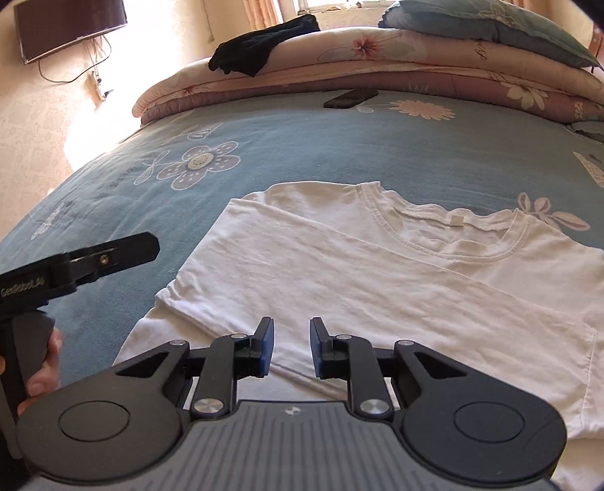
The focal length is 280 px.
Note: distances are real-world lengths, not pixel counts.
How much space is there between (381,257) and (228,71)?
2.689ft

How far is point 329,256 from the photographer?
24.6 centimetres

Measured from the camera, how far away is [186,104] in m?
0.923

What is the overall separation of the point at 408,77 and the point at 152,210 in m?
0.718

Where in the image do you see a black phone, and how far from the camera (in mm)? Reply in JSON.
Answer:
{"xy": [351, 99], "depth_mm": 603}

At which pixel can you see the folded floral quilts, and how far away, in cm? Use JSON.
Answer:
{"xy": [378, 64], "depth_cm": 62.0}

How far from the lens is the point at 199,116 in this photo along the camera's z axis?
77.0cm

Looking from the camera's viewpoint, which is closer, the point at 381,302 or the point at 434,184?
the point at 381,302

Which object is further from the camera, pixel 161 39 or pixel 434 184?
pixel 161 39

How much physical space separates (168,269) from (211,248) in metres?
0.053

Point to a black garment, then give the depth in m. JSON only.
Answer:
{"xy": [260, 57], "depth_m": 0.682}

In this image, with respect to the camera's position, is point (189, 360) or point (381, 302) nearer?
point (189, 360)

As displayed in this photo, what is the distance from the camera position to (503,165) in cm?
31.1

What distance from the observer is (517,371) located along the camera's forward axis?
0.449 ft

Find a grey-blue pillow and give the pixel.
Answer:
(491, 23)

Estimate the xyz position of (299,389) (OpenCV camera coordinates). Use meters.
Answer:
(0.004, 0.084, 0.168)

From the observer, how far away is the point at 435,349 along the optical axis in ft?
0.552

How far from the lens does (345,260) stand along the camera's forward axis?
0.789 feet

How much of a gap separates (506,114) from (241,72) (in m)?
0.756

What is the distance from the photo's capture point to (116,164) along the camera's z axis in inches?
24.84

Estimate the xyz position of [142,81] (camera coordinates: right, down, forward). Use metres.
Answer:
(-1.001, -1.183, 1.397)
